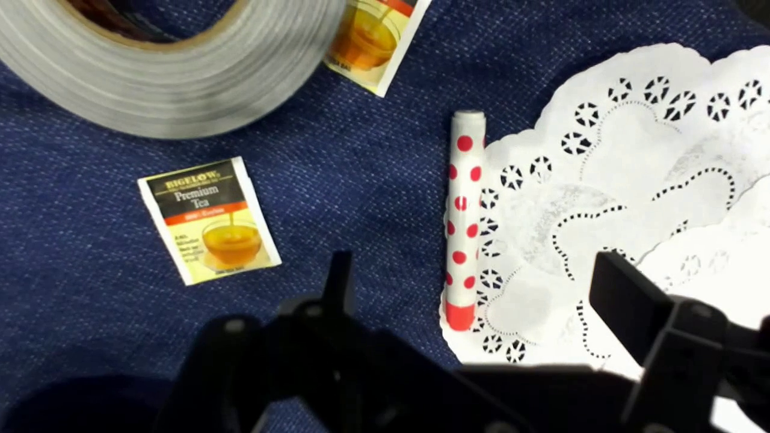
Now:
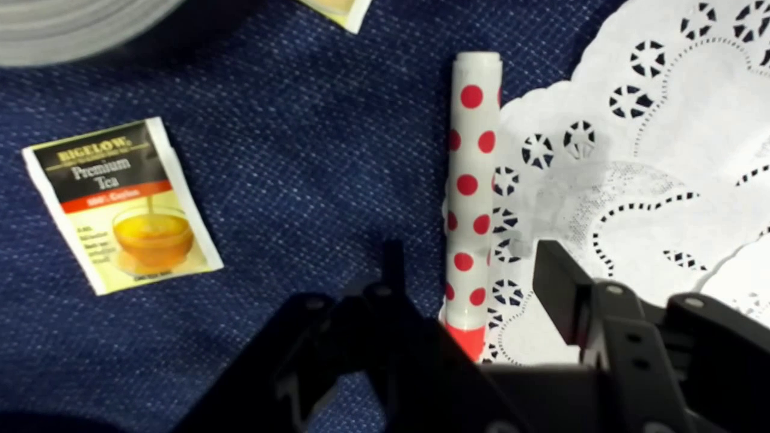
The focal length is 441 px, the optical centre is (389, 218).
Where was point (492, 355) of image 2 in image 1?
[480, 325]
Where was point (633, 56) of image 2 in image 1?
[576, 113]
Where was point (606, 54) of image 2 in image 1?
[558, 111]
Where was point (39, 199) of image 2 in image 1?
[147, 215]
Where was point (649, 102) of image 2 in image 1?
[589, 143]
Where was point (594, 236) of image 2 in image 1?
[553, 237]
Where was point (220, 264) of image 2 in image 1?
[279, 261]
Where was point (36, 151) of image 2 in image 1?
[148, 181]
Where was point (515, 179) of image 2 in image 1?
[495, 197]
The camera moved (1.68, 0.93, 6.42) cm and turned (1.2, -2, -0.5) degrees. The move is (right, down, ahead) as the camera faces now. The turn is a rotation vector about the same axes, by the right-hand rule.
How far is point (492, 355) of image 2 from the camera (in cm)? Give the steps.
Match in image 1: (480, 325)
Lens distortion: small
With the camera's turn undone = (480, 325) rotated by (-1.2, 2, 0.5) degrees = (496, 337)
Shift in y = 337 − 355 = -18 px
Pixels from centre = 337 − 218 = 119 px
Depth = (focal length × move down − pixels from centre × move ahead) / shift = (441 × 0.93 − 119 × 6.42) / (-18) = (410.13 − 763.98) / (-18) = -353.85 / (-18) = 19.7 cm
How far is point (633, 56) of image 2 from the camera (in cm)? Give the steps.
Match in image 1: (576, 113)
Lens distortion: small
With the camera's turn undone = (576, 113) rotated by (-1.2, 2, 0.5) degrees = (594, 123)
Shift in y = 123 − 56 = 67 px
Pixels from centre = 123 − 218 = -95 px
Depth = (focal length × move down − pixels from centre × move ahead) / shift = (441 × 0.93 − (-95) × 6.42) / 67 = (410.13 − (-609.9)) / 67 = 1020.03 / 67 = 15.2 cm
